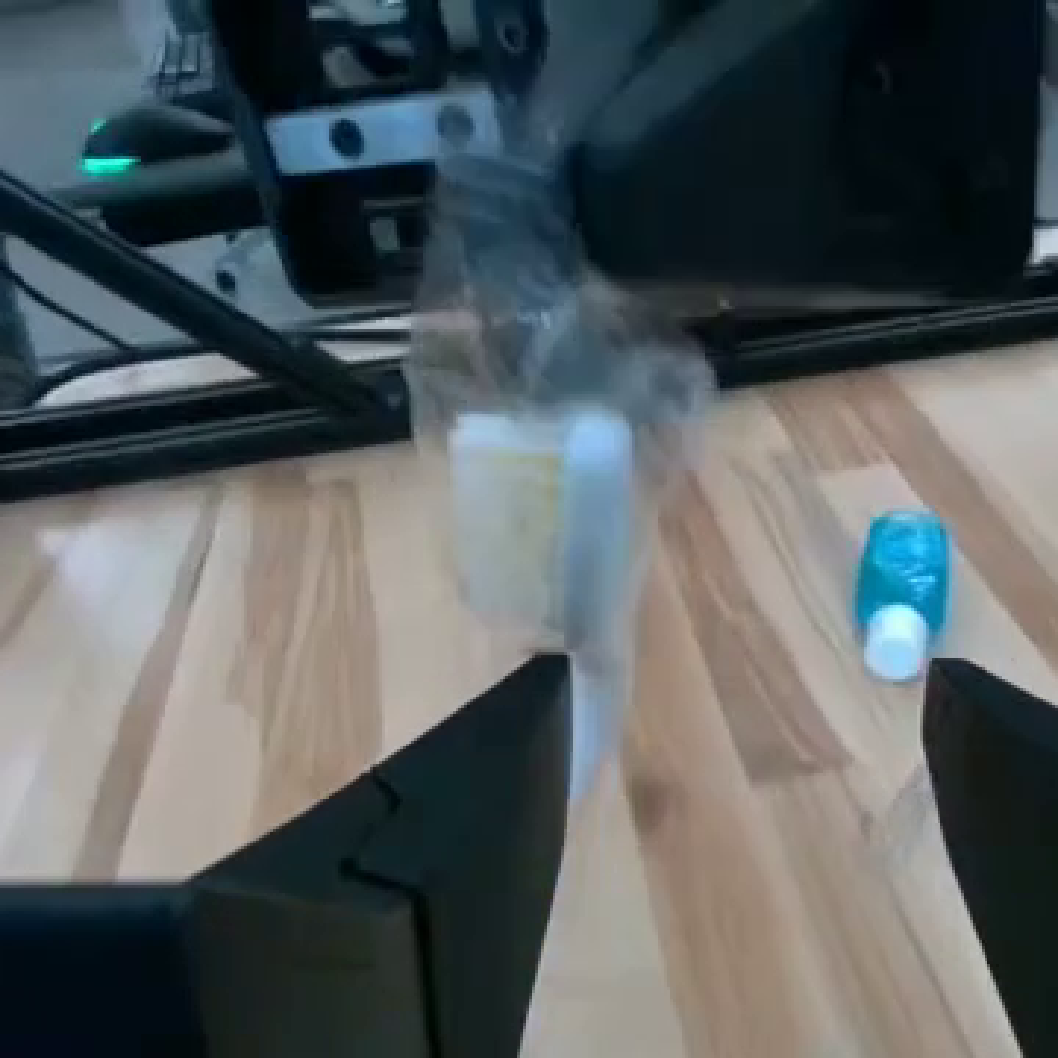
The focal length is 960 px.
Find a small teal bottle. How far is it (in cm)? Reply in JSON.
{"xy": [903, 589], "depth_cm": 39.5}
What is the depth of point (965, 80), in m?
0.12
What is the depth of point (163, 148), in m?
0.86
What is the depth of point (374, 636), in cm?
42.1
